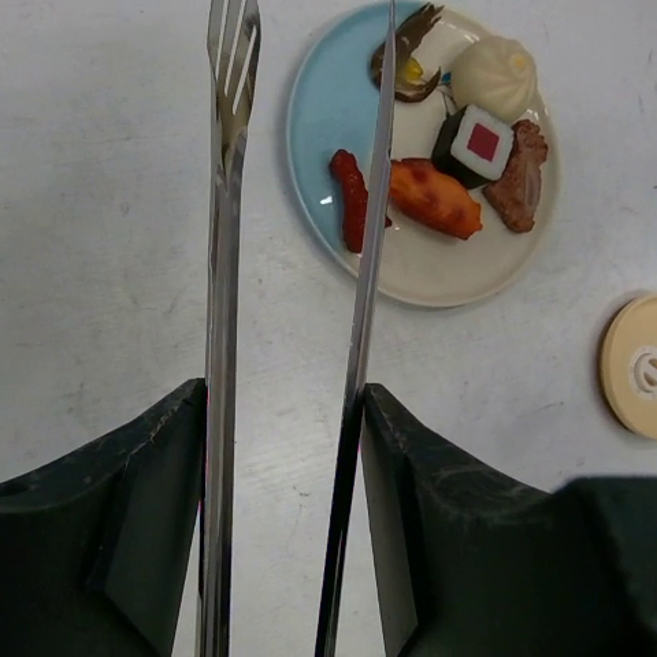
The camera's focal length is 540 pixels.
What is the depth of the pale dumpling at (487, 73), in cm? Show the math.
Physical size ~ 5.8 cm
Endpoints: (454, 63), (536, 89)
Size in pixels = sqrt((536 - 454)**2 + (89 - 63)**2) = 86 px
Depth = focal length * physical size / size in pixels = 540 * 5.8 / 86 = 36.4 cm
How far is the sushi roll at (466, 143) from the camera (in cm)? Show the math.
Physical size ~ 5.0 cm
Endpoints: (440, 128), (505, 166)
Size in pixels = sqrt((505 - 440)**2 + (166 - 128)**2) = 75 px
Depth = focal length * physical size / size in pixels = 540 * 5.0 / 75 = 36.0 cm
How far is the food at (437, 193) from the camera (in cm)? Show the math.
Physical size ~ 3.6 cm
Endpoints: (416, 221), (450, 178)
Size in pixels = sqrt((450 - 416)**2 + (221 - 178)**2) = 55 px
Depth = focal length * physical size / size in pixels = 540 * 3.6 / 55 = 35.3 cm
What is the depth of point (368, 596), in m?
0.35
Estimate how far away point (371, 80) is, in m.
0.35
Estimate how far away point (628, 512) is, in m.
0.03
